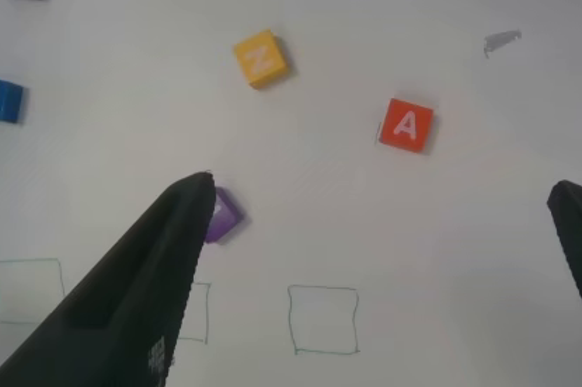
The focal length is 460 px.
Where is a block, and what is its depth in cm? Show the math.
Pixel: (257, 52)
Endpoints: (251, 38), (271, 80)
Apparent size = √((271 − 251)² + (80 − 38)²) = 47 px
Actual size ≈ 3.2 cm
Distance from the camera = focal length × actual size ÷ apparent size = 460 × 3.2 ÷ 47 = 31.3 cm
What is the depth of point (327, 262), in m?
0.329
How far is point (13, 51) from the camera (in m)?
0.346
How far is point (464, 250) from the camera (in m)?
0.322
